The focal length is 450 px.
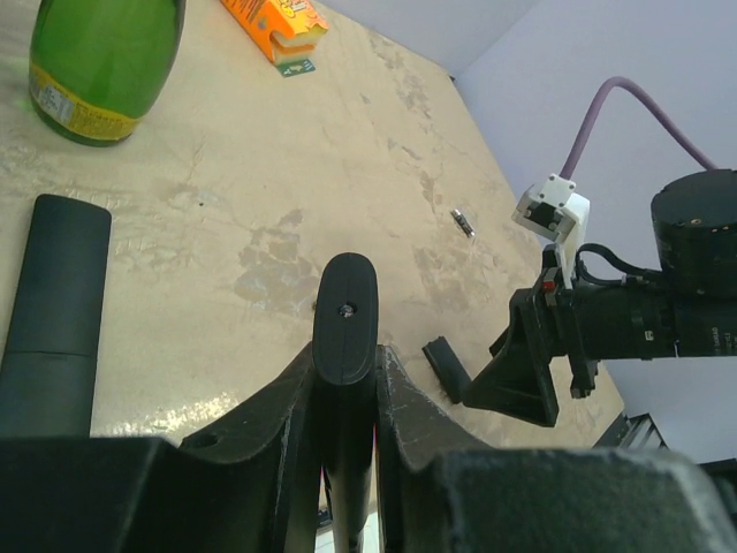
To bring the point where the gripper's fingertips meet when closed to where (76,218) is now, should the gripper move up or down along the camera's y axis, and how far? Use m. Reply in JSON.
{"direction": "up", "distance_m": 0.059}

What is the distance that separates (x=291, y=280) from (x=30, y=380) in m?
0.19

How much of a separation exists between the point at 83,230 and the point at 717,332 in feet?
1.26

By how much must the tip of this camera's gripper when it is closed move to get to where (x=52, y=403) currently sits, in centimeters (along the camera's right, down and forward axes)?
(-14.2, 3.3, 5.7)

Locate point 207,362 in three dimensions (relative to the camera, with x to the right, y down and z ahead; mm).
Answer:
(-105, 51, 280)

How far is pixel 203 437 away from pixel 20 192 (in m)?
0.26

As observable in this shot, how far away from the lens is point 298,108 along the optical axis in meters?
0.48

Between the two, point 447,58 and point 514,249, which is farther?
point 447,58

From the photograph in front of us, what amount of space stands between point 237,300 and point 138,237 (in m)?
0.07

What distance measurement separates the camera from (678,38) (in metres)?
0.68

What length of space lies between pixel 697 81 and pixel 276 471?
0.84m

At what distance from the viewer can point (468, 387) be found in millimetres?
363

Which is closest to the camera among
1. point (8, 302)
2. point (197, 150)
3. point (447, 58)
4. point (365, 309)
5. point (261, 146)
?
point (365, 309)

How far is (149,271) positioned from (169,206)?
5.6 cm

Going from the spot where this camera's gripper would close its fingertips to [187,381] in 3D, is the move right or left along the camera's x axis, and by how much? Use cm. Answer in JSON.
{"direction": "left", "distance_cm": 10.4}

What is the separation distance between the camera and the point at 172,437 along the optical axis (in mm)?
246

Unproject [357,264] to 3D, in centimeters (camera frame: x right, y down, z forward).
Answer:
(-0.5, -0.4, 11.3)

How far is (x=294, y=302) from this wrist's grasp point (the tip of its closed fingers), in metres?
0.21

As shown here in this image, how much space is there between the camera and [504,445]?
1.479 ft

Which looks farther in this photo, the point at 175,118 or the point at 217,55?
the point at 217,55

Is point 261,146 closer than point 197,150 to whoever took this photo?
No

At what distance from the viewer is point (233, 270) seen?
32.5 centimetres

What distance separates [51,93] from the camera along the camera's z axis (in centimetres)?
25.9

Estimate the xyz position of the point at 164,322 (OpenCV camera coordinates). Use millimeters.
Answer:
(-130, 26, 273)

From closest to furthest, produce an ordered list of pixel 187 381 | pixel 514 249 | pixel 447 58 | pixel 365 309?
pixel 365 309, pixel 187 381, pixel 514 249, pixel 447 58

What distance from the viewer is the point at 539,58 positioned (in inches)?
32.31

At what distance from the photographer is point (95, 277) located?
0.25 metres
